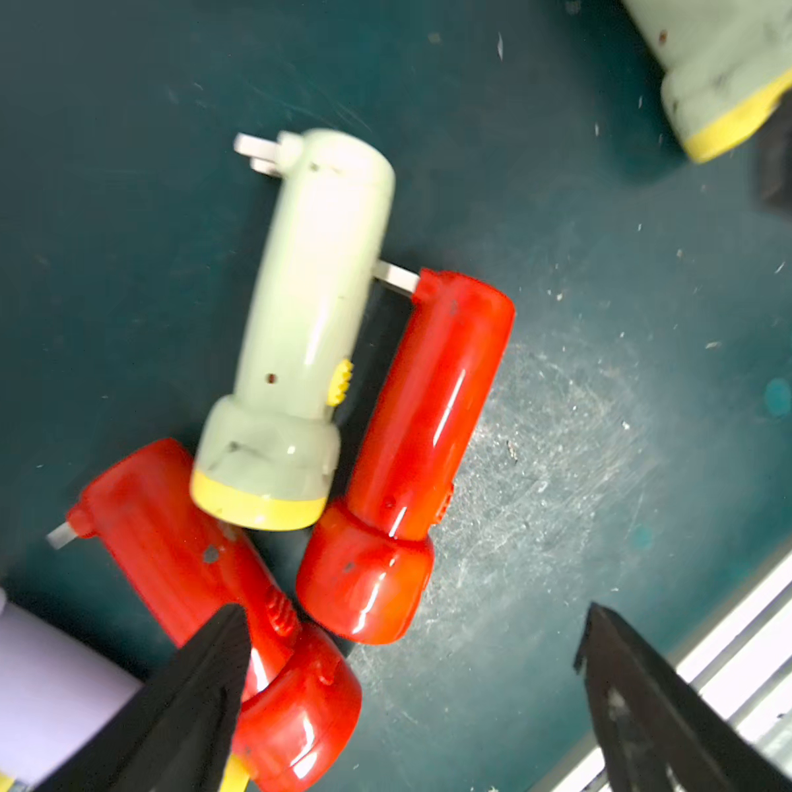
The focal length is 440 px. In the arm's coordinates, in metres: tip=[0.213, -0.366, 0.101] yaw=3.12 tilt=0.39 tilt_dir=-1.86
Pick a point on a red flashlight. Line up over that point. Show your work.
Red flashlight: at (367, 565)
Going straight down, the gripper lands at: (397, 525)
Error right in the picture ≈ -0.010 m
Error up in the picture ≈ -0.010 m
Picture right, in the arm's axes = (cos(yaw), sin(yaw)) = (cos(3.12), sin(3.12)) = (-1.000, 0.022)
Picture up, in the arm's axes = (-sin(yaw), cos(yaw)) = (-0.022, -1.000)
Move = error right × picture right + error up × picture up = -0.010 × (-1.000, 0.022) + (-0.010) × (-0.022, -1.000) = (0.010, 0.010) m
Target = tip + move = (0.213, -0.366) + (0.010, 0.010) = (0.223, -0.356) m
Length of the move = √(0.010² + 0.010²) = 0.014 m
Already lined up (within 0.02 m)? 0.014 < 0.02, so yes
